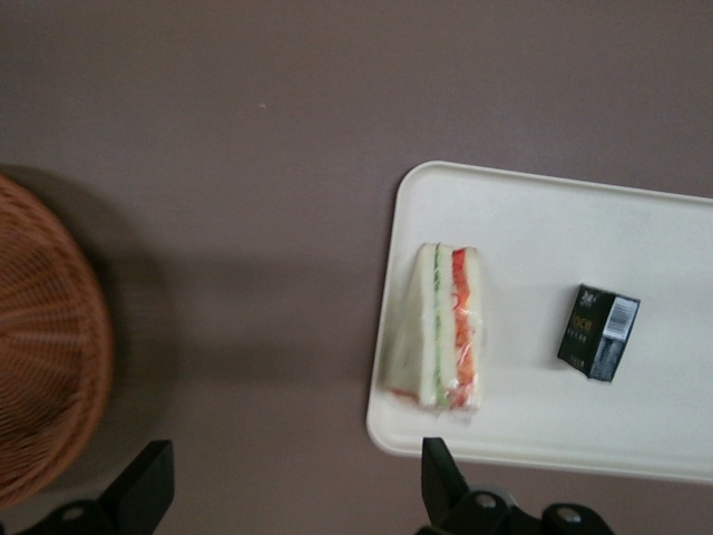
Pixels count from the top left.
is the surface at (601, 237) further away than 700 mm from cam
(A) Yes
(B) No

(B)

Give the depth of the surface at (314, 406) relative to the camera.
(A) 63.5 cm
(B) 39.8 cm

(B)

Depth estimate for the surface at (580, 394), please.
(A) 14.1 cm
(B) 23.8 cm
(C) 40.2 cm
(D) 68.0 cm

(C)

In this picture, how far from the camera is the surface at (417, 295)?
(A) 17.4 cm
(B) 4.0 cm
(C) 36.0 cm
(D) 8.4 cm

(C)

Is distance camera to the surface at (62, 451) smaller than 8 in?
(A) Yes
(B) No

(B)

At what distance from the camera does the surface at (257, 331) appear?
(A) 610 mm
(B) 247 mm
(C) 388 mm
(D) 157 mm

(C)

